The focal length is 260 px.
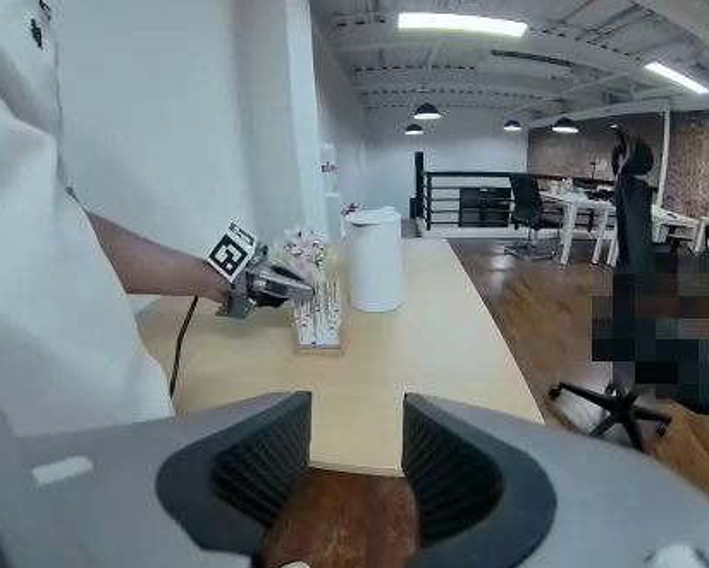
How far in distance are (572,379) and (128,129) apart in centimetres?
225.4

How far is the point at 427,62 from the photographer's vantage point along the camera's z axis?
3636mm

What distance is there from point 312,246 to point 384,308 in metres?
0.23

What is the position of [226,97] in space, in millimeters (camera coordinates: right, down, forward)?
(-631, -902, 1017)

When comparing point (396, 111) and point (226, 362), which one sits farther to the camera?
point (396, 111)

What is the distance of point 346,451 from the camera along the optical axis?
1.053ft

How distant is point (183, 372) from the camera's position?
1.504 feet

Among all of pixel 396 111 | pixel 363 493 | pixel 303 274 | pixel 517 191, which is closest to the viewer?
pixel 303 274

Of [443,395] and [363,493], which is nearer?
[443,395]

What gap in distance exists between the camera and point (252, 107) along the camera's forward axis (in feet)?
4.07

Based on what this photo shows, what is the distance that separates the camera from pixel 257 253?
44.6 cm

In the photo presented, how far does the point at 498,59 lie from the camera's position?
8.754ft

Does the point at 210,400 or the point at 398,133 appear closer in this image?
the point at 210,400

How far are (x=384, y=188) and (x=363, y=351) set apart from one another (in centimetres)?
563.5

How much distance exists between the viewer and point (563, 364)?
1.30 meters

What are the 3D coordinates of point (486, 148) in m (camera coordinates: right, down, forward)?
(2.925, -2.967, 4.964)

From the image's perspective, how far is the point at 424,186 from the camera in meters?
4.35

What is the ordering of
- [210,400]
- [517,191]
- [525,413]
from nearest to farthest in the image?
[525,413] → [210,400] → [517,191]

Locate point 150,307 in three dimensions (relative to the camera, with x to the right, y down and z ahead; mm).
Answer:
(-635, 80, 695)

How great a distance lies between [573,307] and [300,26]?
9.608ft

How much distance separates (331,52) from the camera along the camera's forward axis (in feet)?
9.50

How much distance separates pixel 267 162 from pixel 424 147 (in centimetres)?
486.9

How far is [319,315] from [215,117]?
1.11 meters
